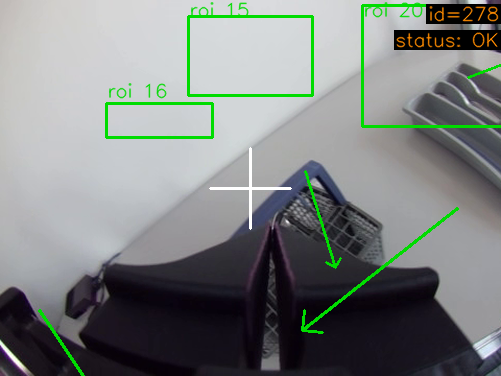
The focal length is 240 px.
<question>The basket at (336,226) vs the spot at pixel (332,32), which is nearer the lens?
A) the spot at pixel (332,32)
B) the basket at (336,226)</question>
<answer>B) the basket at (336,226)</answer>
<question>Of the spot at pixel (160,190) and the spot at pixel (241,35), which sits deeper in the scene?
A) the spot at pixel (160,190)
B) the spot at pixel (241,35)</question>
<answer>A) the spot at pixel (160,190)</answer>
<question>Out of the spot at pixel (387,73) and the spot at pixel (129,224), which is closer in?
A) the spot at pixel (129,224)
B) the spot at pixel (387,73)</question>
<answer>B) the spot at pixel (387,73)</answer>
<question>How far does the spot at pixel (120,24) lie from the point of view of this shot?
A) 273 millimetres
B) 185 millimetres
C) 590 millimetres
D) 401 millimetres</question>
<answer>D) 401 millimetres</answer>
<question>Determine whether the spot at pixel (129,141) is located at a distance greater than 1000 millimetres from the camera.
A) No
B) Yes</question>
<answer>A) No</answer>
